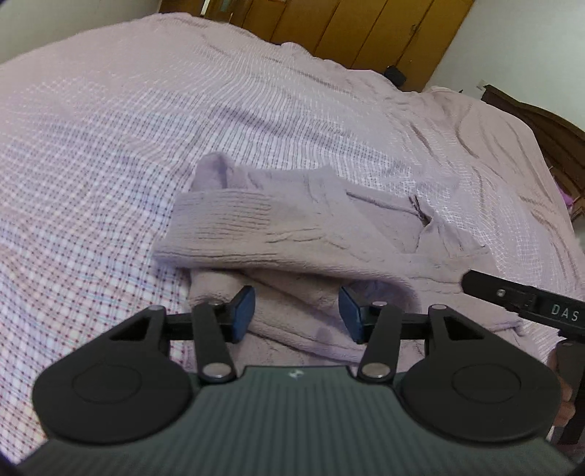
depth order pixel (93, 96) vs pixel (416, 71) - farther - pixel (416, 71)
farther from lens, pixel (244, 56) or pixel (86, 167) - pixel (244, 56)
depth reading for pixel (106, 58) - 376 mm
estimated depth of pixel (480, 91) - 1743 mm
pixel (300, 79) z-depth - 718 mm
